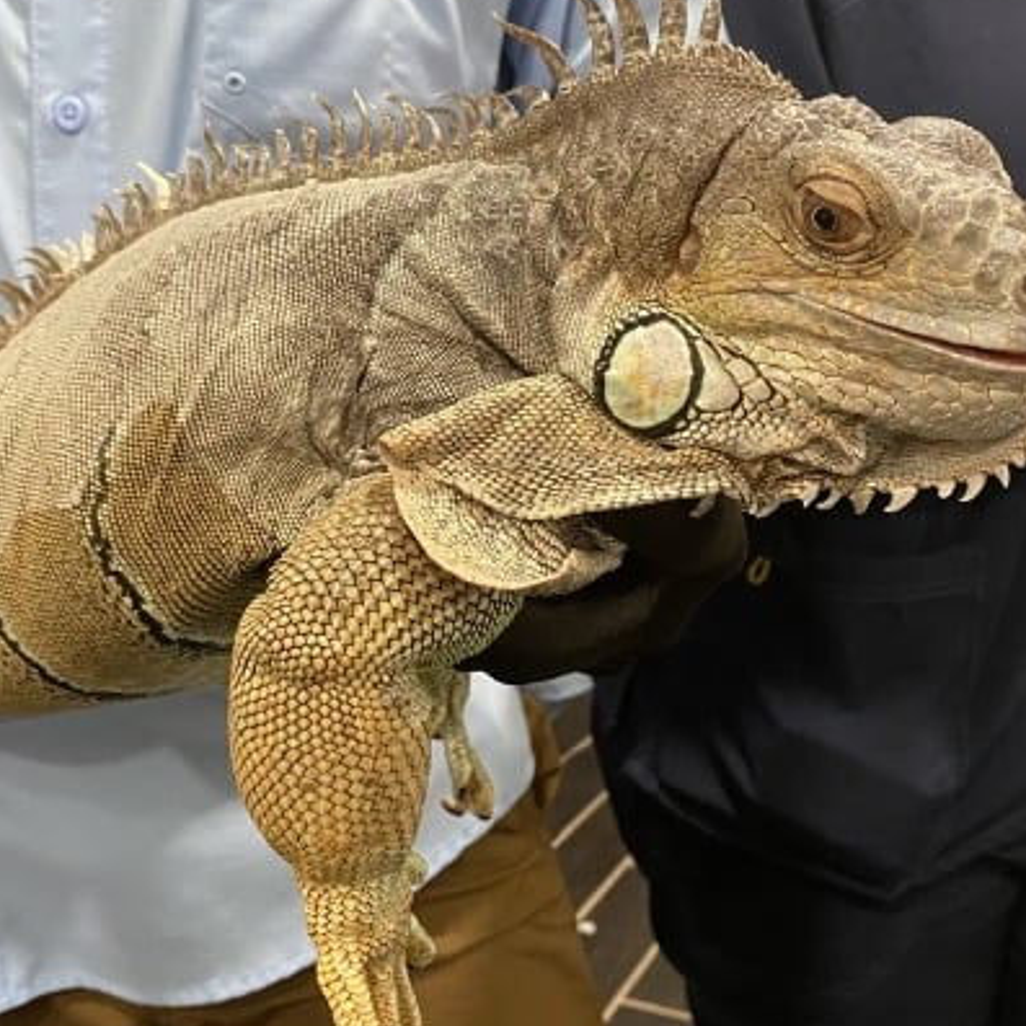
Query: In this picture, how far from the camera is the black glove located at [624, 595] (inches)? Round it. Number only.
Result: 34
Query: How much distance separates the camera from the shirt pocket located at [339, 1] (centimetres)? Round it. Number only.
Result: 97
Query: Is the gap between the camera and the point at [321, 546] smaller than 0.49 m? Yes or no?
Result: no
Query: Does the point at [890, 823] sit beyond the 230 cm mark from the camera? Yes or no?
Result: no
